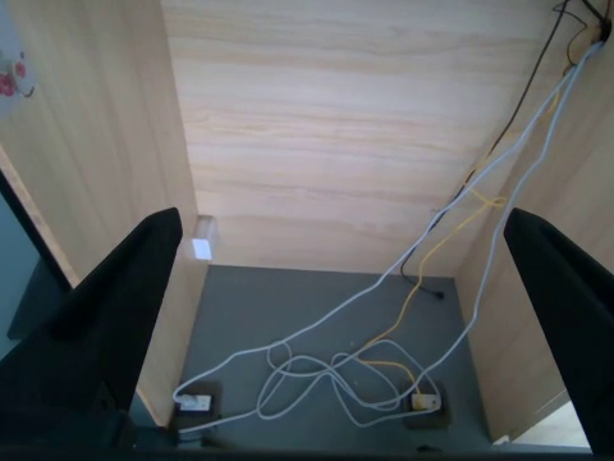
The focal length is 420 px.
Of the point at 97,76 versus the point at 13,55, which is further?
the point at 97,76

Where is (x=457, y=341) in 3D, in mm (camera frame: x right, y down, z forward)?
(379, 279, 1056)

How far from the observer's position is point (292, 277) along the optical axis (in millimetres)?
1145

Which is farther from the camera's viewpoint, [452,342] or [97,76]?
[452,342]

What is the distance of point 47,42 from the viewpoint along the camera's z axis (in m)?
0.40

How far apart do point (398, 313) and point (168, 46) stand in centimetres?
79.3

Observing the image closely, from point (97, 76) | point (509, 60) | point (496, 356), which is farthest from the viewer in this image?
point (496, 356)

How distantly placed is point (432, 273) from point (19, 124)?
1014 millimetres

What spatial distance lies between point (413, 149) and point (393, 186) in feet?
0.34

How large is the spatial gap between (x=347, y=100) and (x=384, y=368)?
0.62 meters

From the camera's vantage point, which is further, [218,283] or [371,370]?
[218,283]

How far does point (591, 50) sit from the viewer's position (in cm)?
69.3

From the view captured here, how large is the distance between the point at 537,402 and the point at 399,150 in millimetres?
552

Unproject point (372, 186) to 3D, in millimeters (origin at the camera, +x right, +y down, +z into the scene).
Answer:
(149, -95, 948)

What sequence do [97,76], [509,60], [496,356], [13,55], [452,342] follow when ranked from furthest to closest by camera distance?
[452,342] > [496,356] > [509,60] > [97,76] > [13,55]

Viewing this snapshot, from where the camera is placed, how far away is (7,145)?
0.36 m

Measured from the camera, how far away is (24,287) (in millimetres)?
1176

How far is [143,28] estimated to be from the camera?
2.055 ft

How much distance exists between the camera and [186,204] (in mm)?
909

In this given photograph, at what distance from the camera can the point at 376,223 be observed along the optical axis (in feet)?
3.40

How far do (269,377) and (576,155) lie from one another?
76.6cm

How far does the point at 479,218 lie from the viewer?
3.321 feet

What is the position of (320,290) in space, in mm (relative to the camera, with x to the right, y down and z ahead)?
(40, 160, 1124)
